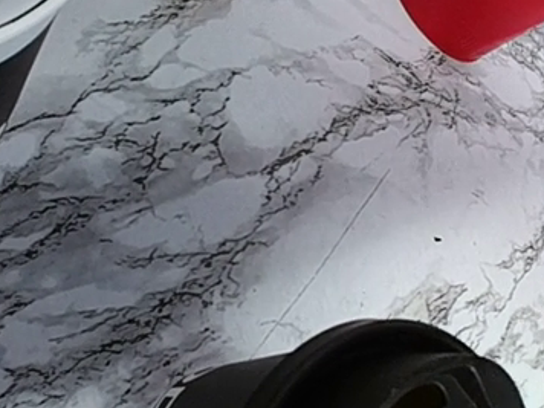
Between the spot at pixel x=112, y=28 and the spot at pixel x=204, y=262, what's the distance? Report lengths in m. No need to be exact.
Around 0.11 m, point to point.
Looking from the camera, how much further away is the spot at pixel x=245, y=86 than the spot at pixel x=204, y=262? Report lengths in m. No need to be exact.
That's about 0.04 m.
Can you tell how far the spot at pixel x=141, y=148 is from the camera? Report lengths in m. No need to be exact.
The camera is 0.21 m from the spot at pixel x=141, y=148.
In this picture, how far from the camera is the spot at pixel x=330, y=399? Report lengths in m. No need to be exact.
Approximately 0.10 m.
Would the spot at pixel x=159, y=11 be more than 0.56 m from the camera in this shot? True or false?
false
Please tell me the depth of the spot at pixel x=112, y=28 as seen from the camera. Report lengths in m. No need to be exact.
Maybe 0.22 m.
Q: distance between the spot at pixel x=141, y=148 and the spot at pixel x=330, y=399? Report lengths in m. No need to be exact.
Best guess: 0.15 m.
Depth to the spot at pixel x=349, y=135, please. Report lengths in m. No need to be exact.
I'd say 0.28 m.
